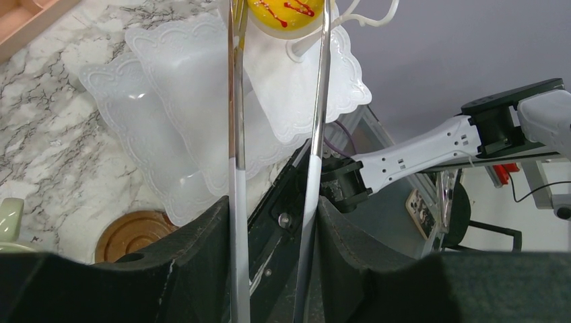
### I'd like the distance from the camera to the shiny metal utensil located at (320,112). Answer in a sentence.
From the viewpoint of this photo, the shiny metal utensil located at (320,112) is 14.0 cm away.

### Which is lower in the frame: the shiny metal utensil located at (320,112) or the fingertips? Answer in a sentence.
In the frame, the fingertips appear lower than the shiny metal utensil located at (320,112).

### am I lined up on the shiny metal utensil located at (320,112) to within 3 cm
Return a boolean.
false

